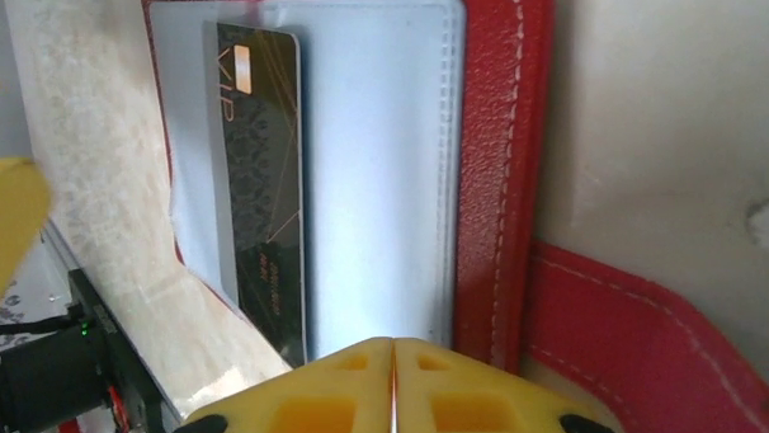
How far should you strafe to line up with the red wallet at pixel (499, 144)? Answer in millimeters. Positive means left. -16
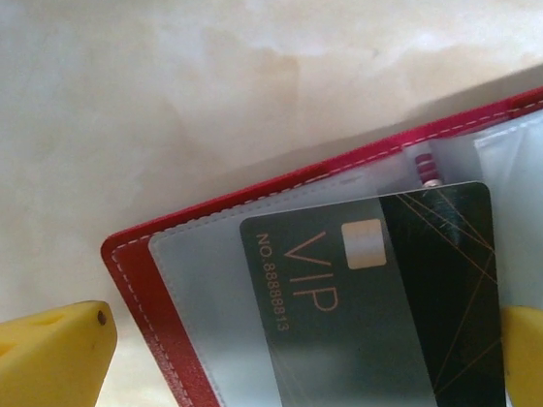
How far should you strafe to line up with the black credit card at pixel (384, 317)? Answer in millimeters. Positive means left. -19
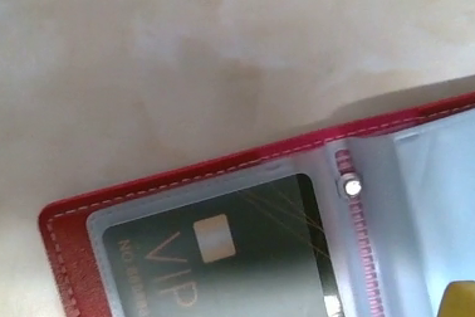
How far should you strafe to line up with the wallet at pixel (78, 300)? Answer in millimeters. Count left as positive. +30
